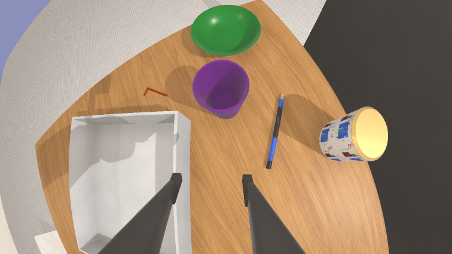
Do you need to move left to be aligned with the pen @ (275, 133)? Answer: no
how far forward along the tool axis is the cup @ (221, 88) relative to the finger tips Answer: Something like 19 cm.
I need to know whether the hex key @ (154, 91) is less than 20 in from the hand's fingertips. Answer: yes
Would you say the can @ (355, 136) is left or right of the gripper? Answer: Right, as far as I can tell.
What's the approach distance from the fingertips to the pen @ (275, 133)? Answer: 16 cm.
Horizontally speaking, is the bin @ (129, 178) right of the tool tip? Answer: no
